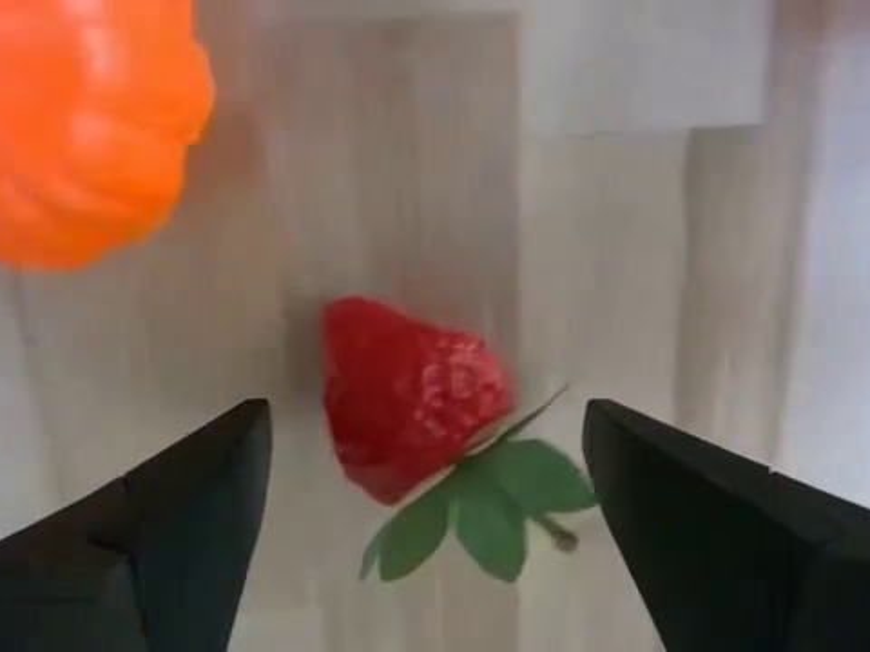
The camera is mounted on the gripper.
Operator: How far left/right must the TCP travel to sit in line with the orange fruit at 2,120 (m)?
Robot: 0.052 metres left
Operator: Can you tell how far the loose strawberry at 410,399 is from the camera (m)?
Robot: 0.086 metres
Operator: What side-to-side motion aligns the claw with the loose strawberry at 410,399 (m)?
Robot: 0.008 metres left
